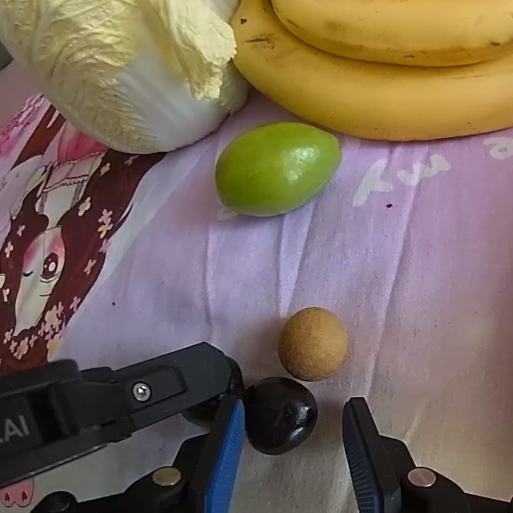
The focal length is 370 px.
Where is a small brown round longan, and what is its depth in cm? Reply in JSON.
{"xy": [314, 342], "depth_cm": 12.4}
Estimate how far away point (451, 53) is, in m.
0.108
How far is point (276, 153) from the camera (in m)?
0.137
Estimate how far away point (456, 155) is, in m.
0.139
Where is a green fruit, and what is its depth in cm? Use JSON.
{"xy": [280, 164], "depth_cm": 13.7}
